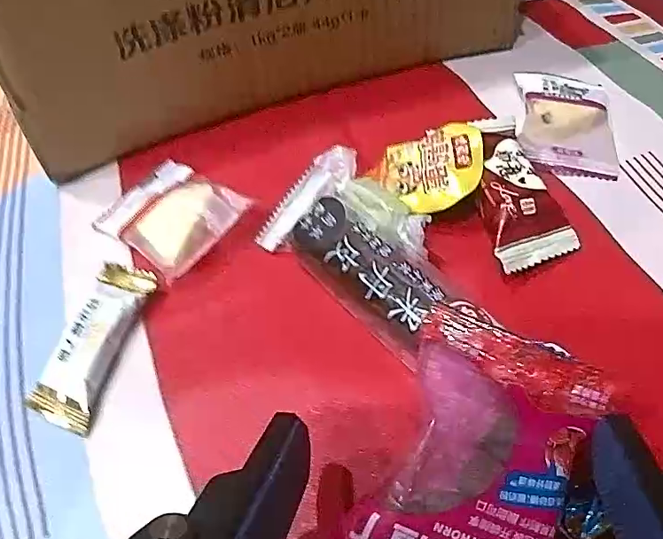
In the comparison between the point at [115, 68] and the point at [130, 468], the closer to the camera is the point at [130, 468].
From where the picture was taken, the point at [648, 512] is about 7.0 centimeters away.
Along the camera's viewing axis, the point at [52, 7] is 16.4 centimeters out.
